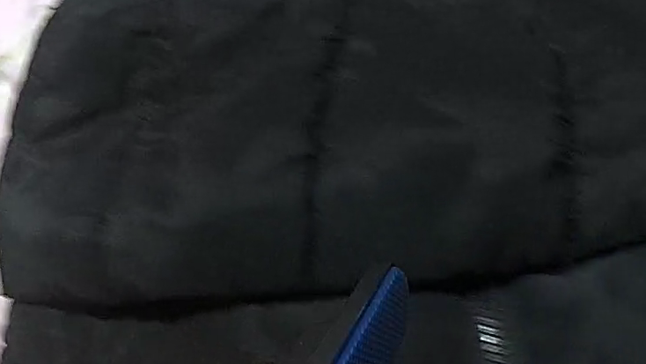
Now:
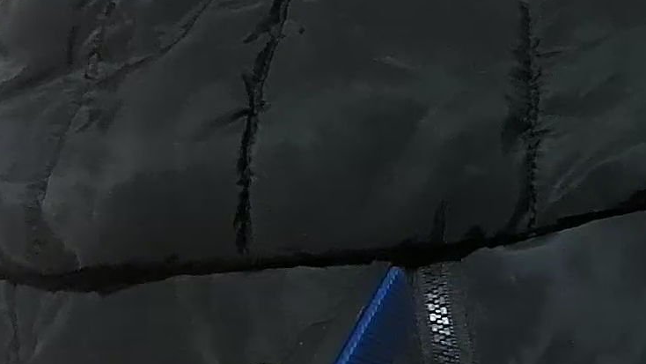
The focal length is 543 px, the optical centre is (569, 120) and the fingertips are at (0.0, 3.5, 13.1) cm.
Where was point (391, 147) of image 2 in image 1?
[445, 187]
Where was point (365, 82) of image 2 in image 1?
[419, 127]
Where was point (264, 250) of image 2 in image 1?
[331, 282]
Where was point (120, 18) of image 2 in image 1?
[172, 63]
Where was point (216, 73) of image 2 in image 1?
[277, 118]
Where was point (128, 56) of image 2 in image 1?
[182, 99]
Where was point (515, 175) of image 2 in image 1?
[555, 211]
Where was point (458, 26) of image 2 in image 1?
[501, 74]
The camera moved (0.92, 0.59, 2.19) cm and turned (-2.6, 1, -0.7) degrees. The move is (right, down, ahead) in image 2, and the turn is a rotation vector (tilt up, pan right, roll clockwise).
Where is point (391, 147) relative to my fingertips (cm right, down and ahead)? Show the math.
In image 1: (445, 187)
Lens distortion: too large to triangulate
Estimated depth ≈ 16.8 cm
Right of the camera ≈ -5.7 cm
Down from the camera ≈ 0.9 cm
From the fingertips = (right, down, depth) − fingertips = (-5.7, 0.9, 16.8) − (0.0, 3.5, 13.1) = (-5.7, -2.6, 3.7) cm
Would closing now pinch that exact spot? no
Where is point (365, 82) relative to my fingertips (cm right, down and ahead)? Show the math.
In image 1: (419, 127)
Lens distortion: too large to triangulate
Estimated depth ≈ 17.4 cm
Right of the camera ≈ -6.9 cm
Down from the camera ≈ -1.3 cm
From the fingertips = (right, down, depth) − fingertips = (-6.9, -1.3, 17.4) − (0.0, 3.5, 13.1) = (-6.9, -4.8, 4.3) cm
Would closing now pinch that exact spot? no
